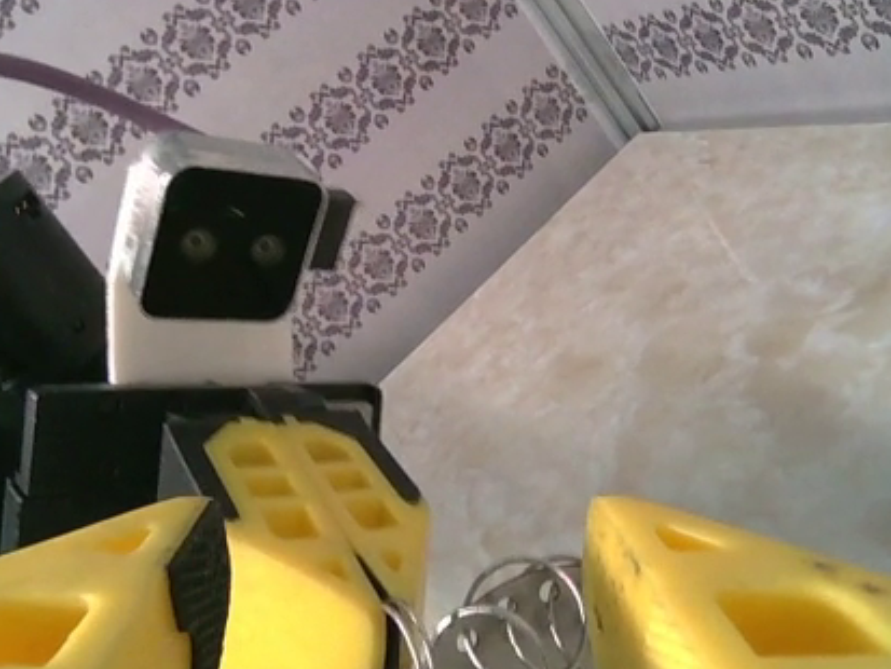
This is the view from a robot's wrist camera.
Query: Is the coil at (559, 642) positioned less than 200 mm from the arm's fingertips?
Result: No
